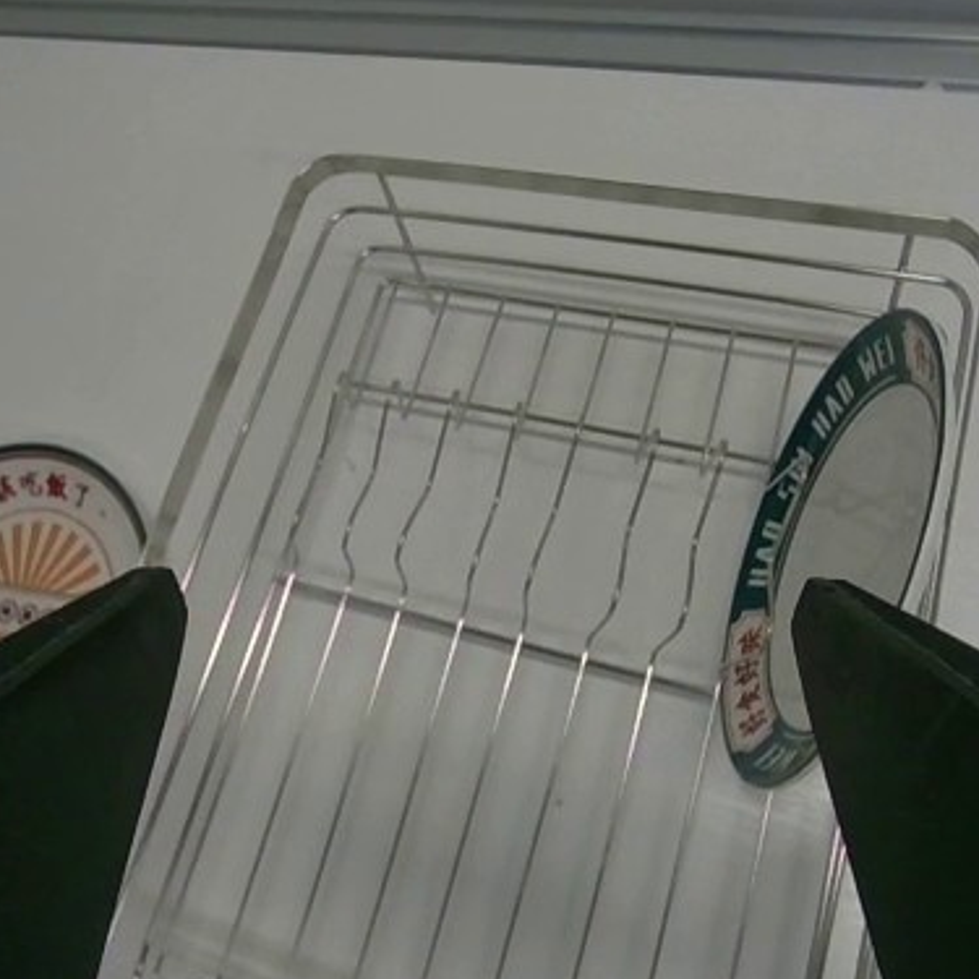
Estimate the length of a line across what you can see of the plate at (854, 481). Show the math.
True size: about 17.8 cm
Edges: (757, 781), (914, 310)
Size in the image = sqrt((914 - 757)^2 + (781 - 310)^2) = 496 px
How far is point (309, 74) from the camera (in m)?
0.653
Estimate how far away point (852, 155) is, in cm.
53.8
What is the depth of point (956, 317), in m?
0.491
